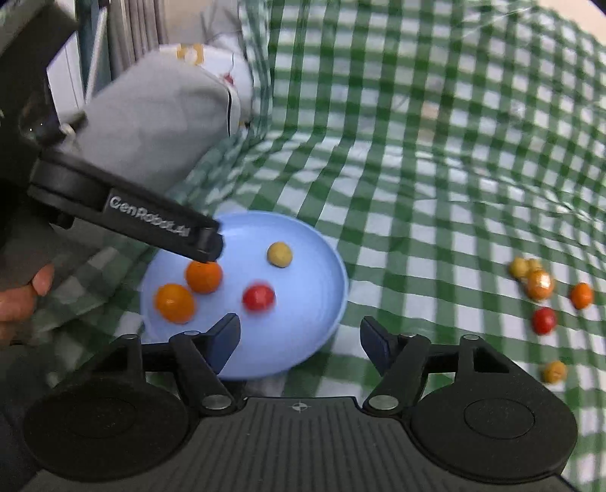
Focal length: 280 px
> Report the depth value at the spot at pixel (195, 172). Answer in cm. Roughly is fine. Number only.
38
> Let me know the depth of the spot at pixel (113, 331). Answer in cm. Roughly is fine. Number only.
23
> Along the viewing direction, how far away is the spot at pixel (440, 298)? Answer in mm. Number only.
270
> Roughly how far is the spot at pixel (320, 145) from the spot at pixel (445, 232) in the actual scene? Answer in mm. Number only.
270
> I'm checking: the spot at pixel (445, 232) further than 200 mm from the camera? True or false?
True
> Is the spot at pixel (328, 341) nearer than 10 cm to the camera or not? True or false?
False
